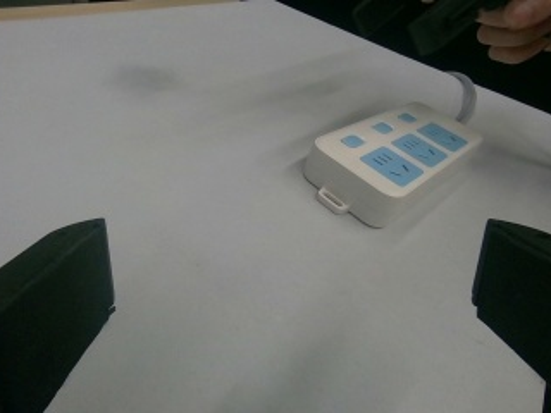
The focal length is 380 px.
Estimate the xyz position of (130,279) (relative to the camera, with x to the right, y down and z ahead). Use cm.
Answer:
(-7.0, 3.5, 17.7)

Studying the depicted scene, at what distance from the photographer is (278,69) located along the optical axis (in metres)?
0.409

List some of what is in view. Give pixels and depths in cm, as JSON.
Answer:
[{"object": "power strip", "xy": [393, 162], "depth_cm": 25.7}]

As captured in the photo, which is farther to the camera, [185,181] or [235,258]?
[185,181]

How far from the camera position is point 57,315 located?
0.067 metres

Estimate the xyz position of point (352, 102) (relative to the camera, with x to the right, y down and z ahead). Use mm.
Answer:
(78, -108, 390)

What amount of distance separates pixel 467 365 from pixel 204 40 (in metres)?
0.401

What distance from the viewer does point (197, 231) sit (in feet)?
0.688

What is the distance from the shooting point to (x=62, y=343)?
0.069 meters

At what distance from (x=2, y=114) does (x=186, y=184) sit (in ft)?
0.459

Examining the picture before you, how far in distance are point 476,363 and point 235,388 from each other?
121mm

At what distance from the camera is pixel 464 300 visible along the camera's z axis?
21.8cm

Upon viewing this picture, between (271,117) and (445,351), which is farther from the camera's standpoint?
(271,117)

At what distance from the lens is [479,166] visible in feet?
1.148

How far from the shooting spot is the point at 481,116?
0.445 m

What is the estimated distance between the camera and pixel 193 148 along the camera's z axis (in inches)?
10.52

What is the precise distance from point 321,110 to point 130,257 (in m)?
0.240

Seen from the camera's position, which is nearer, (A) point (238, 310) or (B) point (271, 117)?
(A) point (238, 310)
